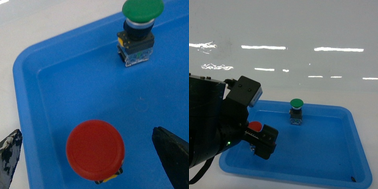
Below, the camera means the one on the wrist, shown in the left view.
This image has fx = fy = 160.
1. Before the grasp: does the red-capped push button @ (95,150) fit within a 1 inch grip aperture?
nope
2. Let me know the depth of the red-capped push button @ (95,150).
9.9 centimeters
